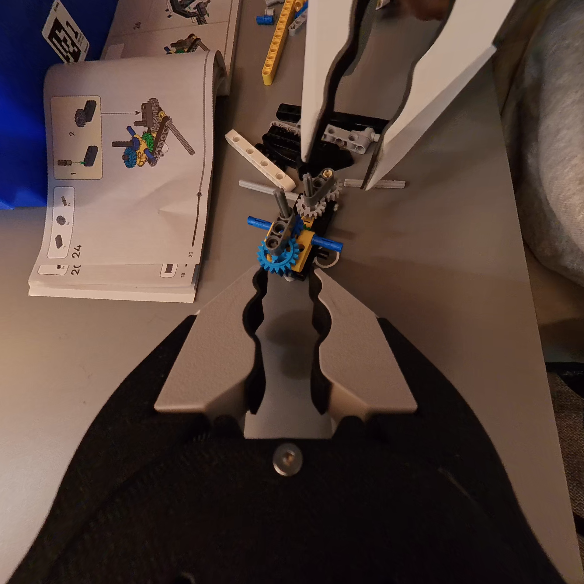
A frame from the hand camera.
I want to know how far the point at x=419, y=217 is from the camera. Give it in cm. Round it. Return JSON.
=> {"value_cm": 16}
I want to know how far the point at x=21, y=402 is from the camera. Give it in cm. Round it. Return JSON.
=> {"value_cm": 16}
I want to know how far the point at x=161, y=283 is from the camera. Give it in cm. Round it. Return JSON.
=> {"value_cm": 16}
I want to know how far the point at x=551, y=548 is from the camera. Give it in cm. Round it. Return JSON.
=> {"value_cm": 11}
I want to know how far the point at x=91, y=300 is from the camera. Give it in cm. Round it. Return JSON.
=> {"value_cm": 17}
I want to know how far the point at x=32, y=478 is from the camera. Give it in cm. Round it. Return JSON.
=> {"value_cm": 14}
